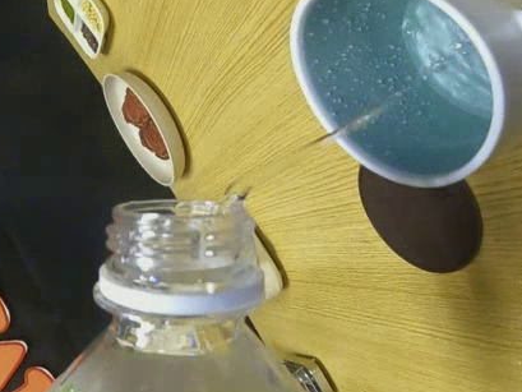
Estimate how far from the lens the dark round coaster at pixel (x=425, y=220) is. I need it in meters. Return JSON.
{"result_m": 0.255}

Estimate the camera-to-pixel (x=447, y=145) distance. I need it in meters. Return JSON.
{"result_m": 0.138}

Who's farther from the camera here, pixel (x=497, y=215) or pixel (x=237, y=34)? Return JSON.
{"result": "pixel (x=237, y=34)"}

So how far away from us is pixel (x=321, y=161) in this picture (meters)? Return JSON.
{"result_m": 0.325}

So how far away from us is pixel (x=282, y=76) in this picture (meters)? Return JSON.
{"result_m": 0.303}

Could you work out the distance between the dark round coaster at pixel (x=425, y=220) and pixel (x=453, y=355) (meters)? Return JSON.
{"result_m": 0.132}

